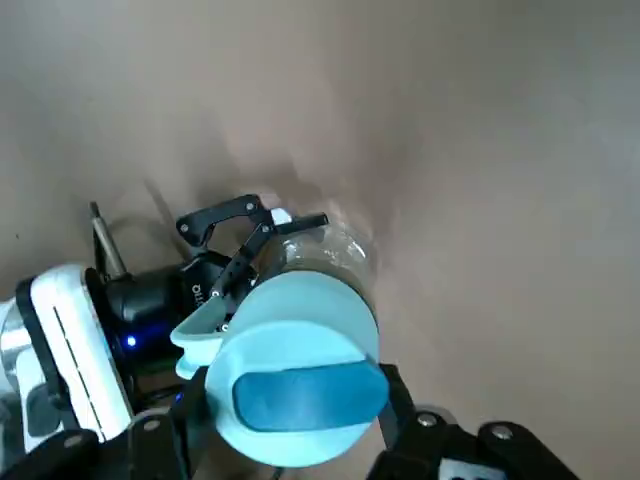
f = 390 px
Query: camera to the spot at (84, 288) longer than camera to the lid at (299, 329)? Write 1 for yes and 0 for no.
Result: 1
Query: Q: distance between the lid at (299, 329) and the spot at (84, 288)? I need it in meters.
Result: Looks like 0.134 m.
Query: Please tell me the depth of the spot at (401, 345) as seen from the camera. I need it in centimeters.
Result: About 33.1 cm from the camera.
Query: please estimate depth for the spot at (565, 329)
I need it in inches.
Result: Its depth is about 12.6 in.
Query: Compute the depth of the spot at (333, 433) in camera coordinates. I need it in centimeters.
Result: Roughly 12.6 cm.
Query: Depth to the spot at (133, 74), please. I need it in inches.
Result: Maybe 12.1 in.
